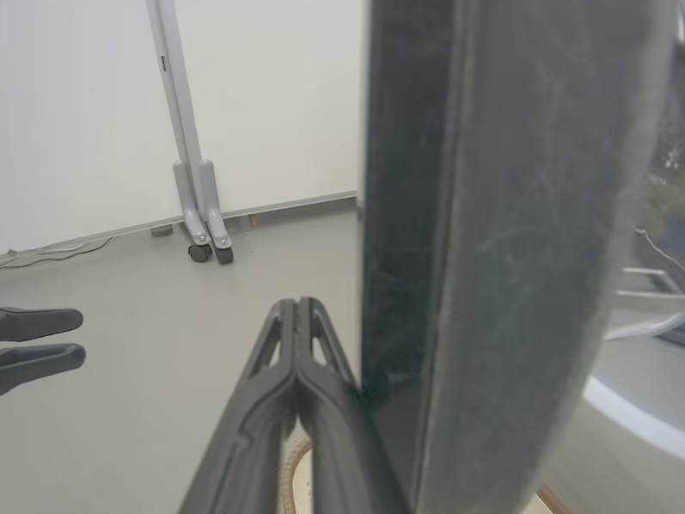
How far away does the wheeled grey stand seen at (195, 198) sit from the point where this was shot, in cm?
111.1
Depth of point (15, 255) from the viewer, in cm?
97.7
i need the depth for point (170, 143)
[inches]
39.6
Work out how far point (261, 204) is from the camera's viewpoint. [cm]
122.9
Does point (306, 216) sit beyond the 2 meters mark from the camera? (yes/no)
no
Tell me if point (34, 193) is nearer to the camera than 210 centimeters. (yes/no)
yes
